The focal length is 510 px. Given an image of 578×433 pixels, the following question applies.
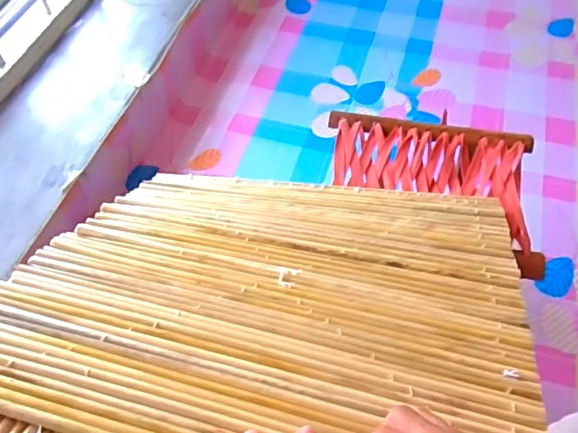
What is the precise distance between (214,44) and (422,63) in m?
0.476

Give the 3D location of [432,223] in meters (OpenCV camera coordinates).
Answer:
(0.169, 0.009, 0.602)

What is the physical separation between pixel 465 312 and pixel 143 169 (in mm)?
692

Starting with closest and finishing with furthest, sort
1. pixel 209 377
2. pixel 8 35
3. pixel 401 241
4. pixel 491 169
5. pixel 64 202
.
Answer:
1. pixel 209 377
2. pixel 401 241
3. pixel 491 169
4. pixel 64 202
5. pixel 8 35

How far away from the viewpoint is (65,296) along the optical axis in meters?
0.432

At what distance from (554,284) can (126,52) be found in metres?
0.885

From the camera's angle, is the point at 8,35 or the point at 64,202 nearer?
the point at 64,202

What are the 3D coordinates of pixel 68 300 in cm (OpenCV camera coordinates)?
(-18.9, 7.3, 42.9)

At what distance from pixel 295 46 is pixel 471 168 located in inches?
25.25

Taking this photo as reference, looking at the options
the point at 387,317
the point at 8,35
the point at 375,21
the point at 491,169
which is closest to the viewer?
the point at 387,317

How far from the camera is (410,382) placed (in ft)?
1.370

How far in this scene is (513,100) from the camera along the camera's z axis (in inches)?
42.61

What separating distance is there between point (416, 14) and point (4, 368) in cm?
116.8

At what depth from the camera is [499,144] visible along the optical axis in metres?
0.700

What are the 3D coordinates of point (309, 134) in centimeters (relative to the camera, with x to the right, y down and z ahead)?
(4.0, -16.6, 104.0)

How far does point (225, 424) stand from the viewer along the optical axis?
354 mm

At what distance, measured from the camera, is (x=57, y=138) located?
850 millimetres

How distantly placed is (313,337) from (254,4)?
1.047m

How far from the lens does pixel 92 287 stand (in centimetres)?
45.0

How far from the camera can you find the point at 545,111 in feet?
3.489

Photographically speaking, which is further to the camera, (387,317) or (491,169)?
(491,169)

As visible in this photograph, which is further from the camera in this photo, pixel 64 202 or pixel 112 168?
pixel 112 168

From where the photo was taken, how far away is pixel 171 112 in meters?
1.084
